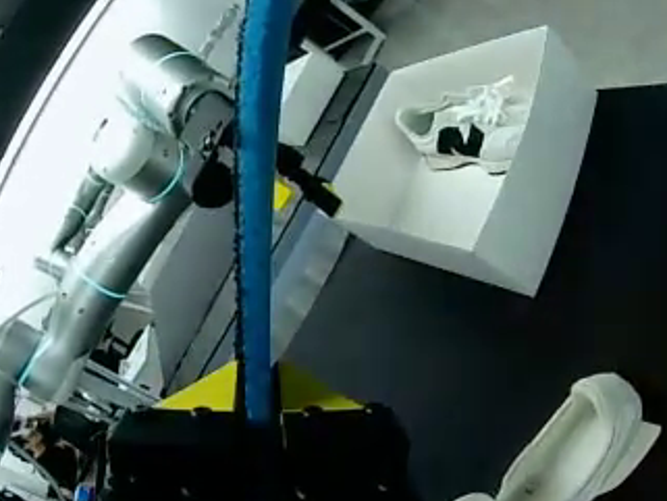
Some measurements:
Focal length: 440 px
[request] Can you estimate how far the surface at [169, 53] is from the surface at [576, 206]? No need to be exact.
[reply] 2 ft
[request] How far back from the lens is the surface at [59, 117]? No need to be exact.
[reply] 12 ft
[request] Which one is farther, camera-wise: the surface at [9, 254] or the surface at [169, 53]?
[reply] the surface at [9, 254]
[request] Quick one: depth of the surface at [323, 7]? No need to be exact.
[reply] 10 ft
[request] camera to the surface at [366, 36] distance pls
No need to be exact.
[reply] 12 ft
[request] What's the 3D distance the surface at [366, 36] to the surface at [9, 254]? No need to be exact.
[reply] 14 ft
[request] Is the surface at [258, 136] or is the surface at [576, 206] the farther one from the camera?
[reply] the surface at [576, 206]
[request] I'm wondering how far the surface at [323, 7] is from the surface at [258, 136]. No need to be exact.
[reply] 12 ft
